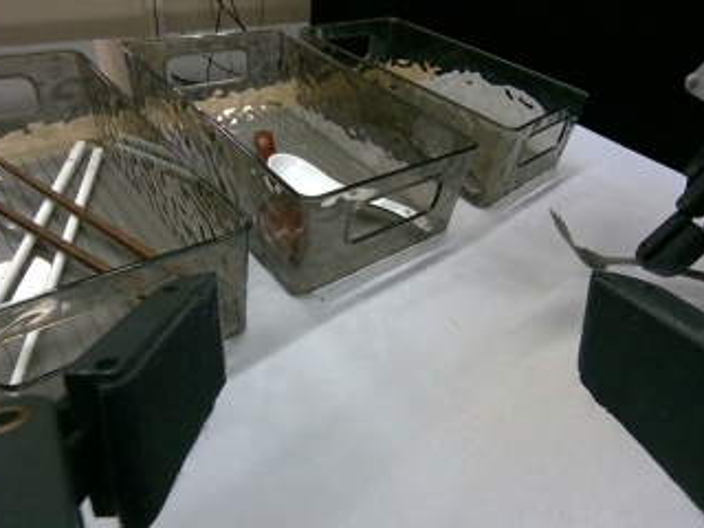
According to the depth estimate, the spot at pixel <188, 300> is 8.3 centimetres from the camera.
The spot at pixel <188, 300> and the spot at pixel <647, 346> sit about 7.9 centimetres from each other.
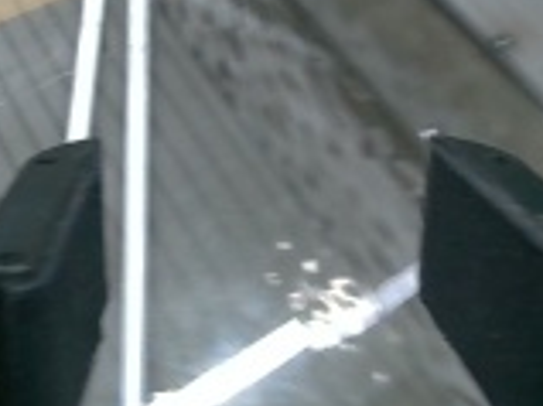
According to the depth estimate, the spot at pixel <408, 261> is 21.0 centimetres from the camera.
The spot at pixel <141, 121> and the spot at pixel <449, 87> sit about 10.5 centimetres from each other.
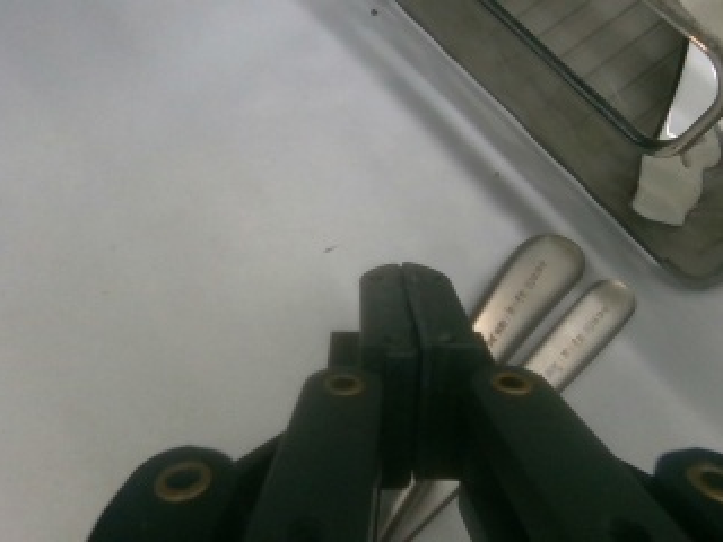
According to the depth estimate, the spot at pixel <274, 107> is 16.0 centimetres from the camera.
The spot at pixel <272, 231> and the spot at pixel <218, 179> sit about 2.5 centimetres from each other.
